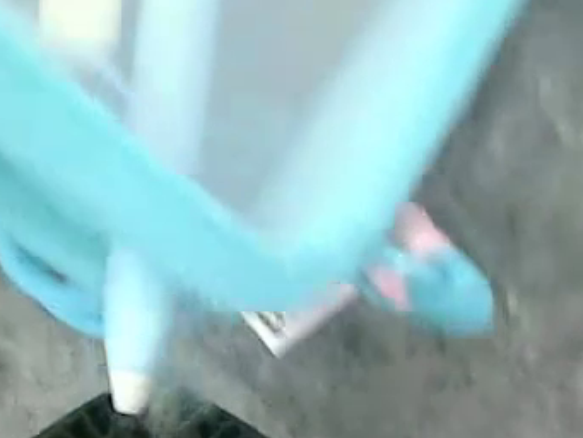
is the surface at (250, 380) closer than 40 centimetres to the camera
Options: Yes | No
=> Yes
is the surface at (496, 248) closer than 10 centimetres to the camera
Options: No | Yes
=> No
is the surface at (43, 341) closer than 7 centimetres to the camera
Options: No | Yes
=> No
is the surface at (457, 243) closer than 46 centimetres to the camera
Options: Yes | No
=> Yes
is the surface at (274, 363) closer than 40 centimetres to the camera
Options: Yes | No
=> Yes
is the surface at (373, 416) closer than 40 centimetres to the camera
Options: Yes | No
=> Yes
